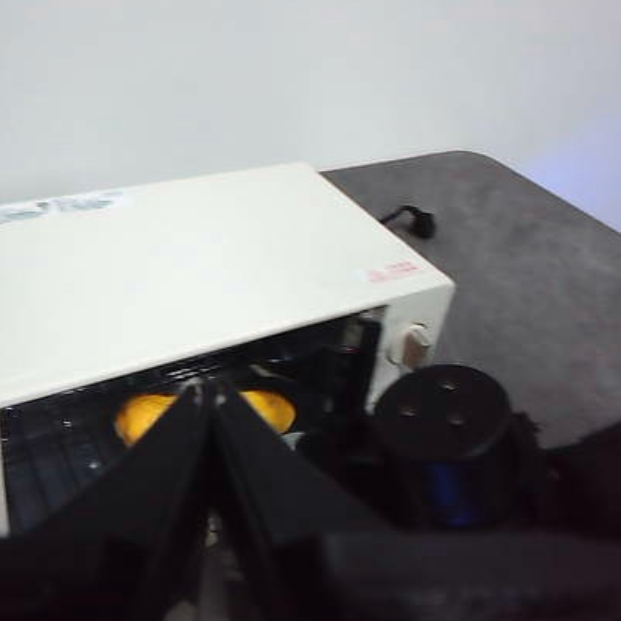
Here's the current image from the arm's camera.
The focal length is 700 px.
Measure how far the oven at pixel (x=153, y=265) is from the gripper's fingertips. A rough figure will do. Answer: 0.36 m
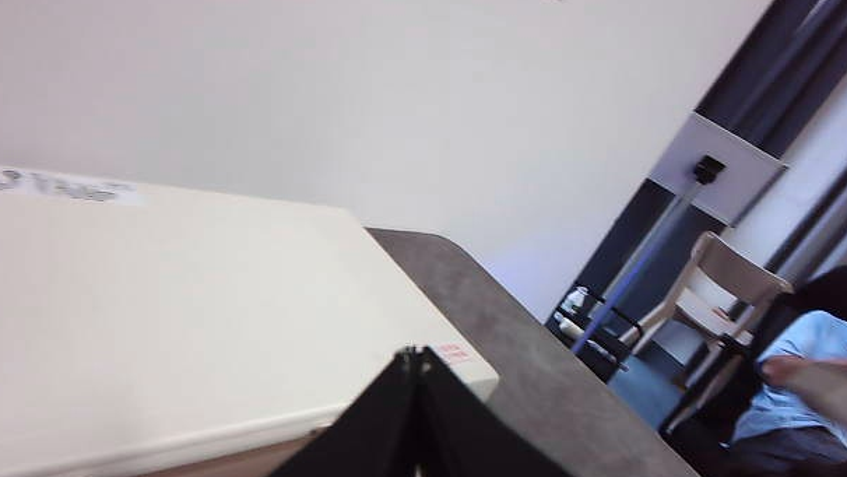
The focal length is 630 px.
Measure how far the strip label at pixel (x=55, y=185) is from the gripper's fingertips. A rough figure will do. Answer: 0.31 m
